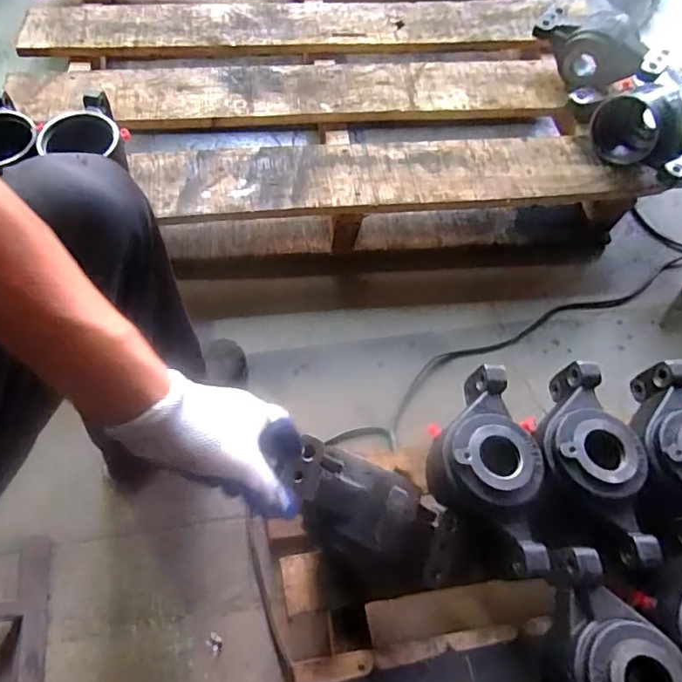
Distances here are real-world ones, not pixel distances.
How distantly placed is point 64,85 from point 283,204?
1.536 ft

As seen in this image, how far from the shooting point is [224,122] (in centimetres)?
92.5

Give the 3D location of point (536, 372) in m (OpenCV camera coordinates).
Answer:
(0.308, 0.046, 0.905)

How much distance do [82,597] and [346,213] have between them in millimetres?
664

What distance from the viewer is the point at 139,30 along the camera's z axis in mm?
983

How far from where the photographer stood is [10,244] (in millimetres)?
282

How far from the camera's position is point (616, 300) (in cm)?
98.8

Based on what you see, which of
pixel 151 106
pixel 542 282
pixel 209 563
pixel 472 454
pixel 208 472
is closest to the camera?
pixel 208 472

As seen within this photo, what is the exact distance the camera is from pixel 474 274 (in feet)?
3.18

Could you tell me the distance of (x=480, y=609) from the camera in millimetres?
730

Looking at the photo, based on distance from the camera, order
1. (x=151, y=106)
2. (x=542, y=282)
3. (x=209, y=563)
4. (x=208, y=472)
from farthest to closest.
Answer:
(x=542, y=282)
(x=151, y=106)
(x=209, y=563)
(x=208, y=472)

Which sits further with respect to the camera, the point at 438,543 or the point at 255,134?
the point at 255,134

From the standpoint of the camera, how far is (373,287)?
0.94 m

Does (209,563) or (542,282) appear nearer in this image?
(209,563)

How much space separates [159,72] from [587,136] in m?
0.80

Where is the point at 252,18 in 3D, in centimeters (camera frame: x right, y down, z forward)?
(-18.6, -67.1, 104.6)

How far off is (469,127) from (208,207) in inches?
25.26

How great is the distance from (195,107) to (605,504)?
0.86 m

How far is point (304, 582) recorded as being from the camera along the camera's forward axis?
625 millimetres

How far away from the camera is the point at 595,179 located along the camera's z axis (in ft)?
3.16

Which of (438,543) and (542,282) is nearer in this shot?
(438,543)

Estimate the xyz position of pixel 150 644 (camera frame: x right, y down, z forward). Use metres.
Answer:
(-0.242, 0.375, 0.683)

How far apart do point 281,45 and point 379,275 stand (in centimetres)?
53.1
